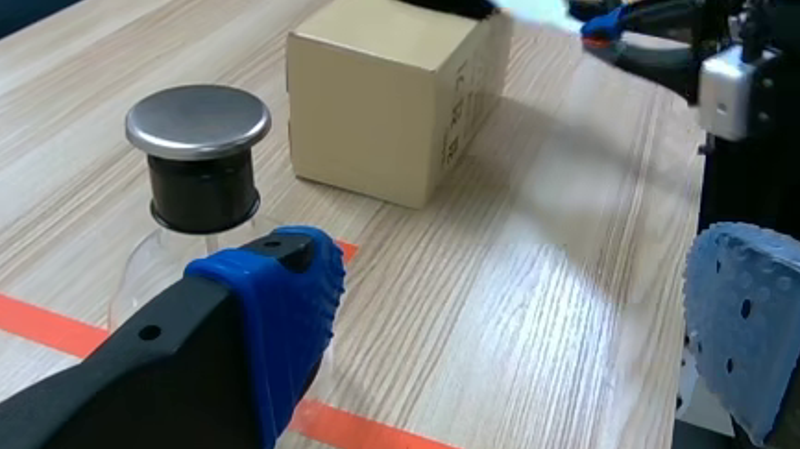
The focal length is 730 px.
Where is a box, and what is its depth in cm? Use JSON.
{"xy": [396, 84], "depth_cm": 42.7}
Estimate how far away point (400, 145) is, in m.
0.452
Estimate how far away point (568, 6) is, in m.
0.512
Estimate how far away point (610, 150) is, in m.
0.554
